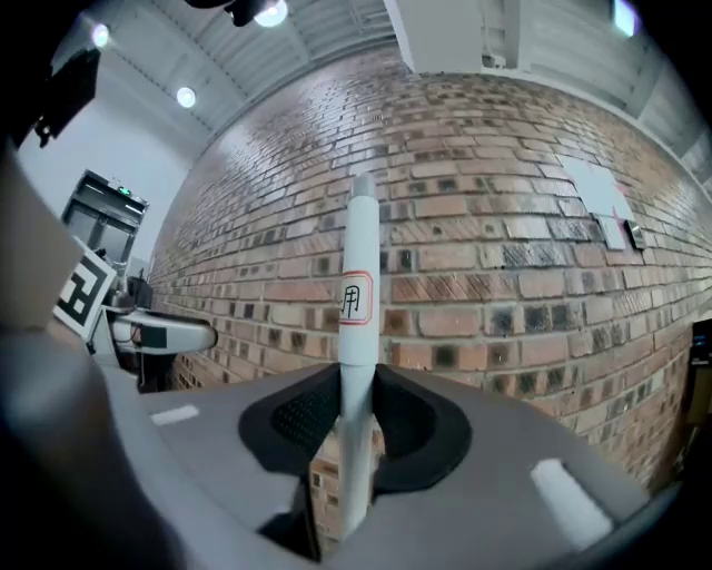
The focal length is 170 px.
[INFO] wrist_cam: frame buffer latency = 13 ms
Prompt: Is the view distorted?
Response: Yes, it has strong fisheye distortion, with straight lines curving and dark corners.

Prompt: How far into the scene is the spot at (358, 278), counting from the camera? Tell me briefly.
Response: Estimated at 106 millimeters.

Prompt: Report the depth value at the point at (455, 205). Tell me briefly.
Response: Looks like 321 millimeters.

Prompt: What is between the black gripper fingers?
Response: A white, pen-like stick

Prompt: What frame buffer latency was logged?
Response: The logged frame buffer latency was 13 ms.

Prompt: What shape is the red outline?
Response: A rounded square

